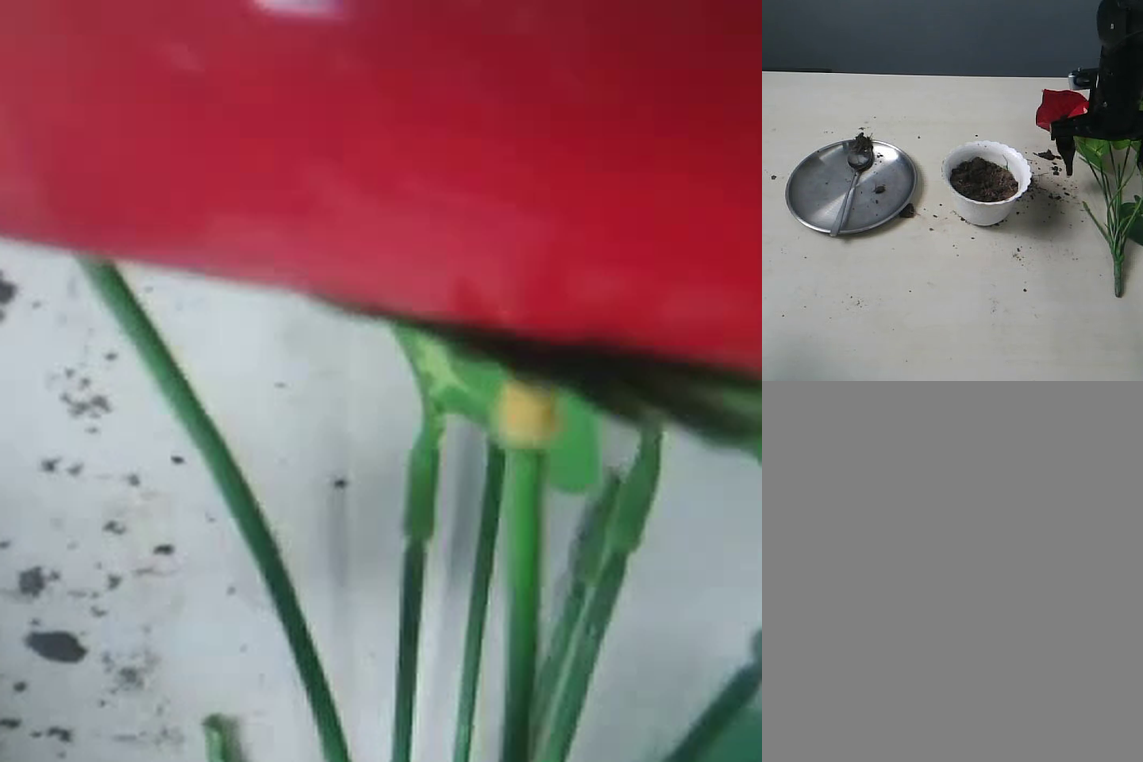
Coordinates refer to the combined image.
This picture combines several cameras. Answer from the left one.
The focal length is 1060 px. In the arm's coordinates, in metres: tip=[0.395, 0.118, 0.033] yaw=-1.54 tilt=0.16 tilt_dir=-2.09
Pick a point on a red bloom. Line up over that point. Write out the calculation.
Red bloom: pixel (478, 152)
Where the gripper would land: (355, 527)
Offset right in the picture ≈ -0.005 m (measured in the arm's xy plane; from this camera angle, the point appears right of the landing spot)
Offset up in the picture ≈ 0.072 m
Picture right, in the arm's axes = (cos(yaw), sin(yaw)) = (cos(-1.54), sin(-1.54)) = (0.031, -1.000)
Picture up, in the arm's axes = (-sin(yaw), cos(yaw)) = (1.000, 0.031)
Move = offset right · picture right + offset up · picture up = -0.005 · (0.031, -1.000) + 0.072 · (1.000, 0.031) = (0.072, 0.007) m
New position = tip + move = (0.395, 0.118) + (0.072, 0.007) = (0.467, 0.125) m
Length of the move = √(0.072² + 0.007²) = 0.072 m
Lined up before moving (within 0.02 m)? 0.072 ≥ 0.02, so no
